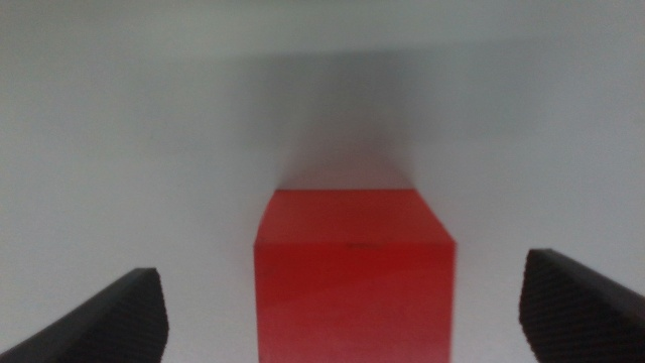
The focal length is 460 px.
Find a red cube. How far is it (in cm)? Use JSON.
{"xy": [352, 272], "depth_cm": 10.8}
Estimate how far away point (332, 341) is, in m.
0.113
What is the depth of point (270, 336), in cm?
11.3
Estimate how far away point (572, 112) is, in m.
0.145
